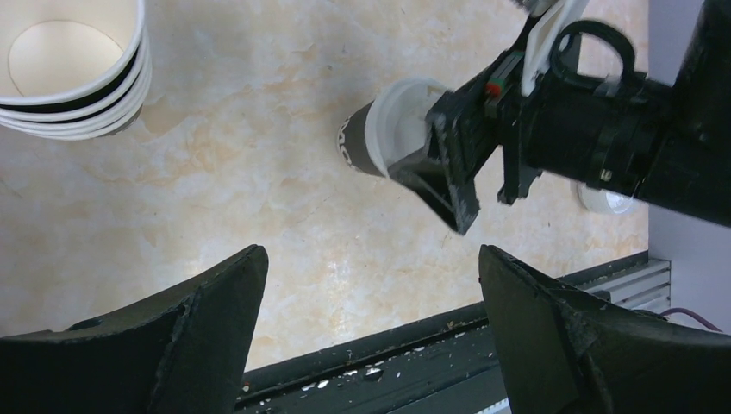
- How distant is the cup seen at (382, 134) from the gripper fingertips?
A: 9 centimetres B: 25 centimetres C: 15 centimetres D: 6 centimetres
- C
